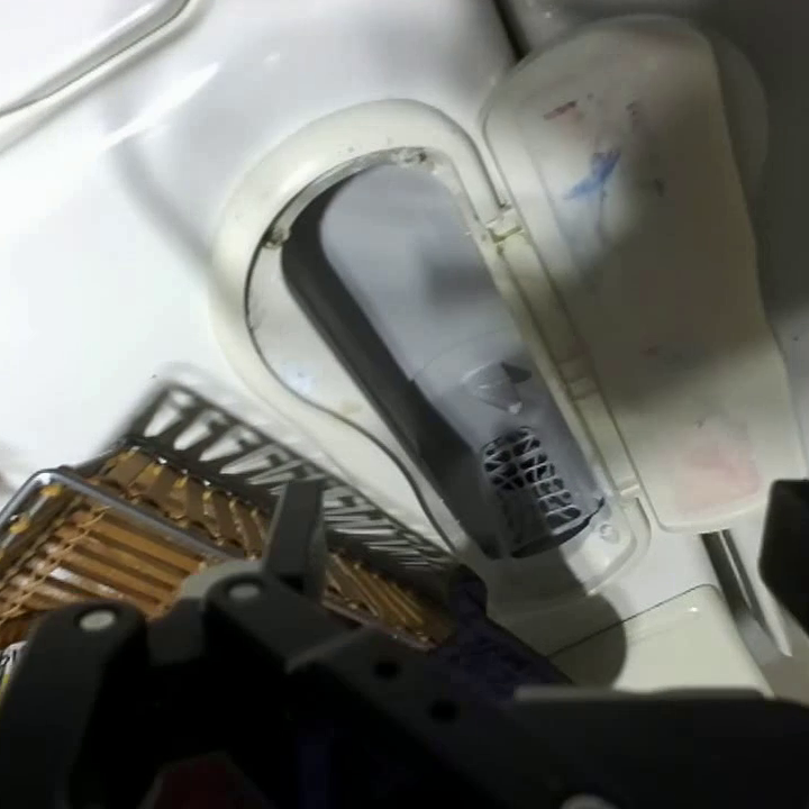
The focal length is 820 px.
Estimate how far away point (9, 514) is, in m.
0.333
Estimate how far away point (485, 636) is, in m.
0.498
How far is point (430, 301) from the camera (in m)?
0.371
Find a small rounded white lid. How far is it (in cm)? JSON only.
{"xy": [646, 302], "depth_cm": 37.7}
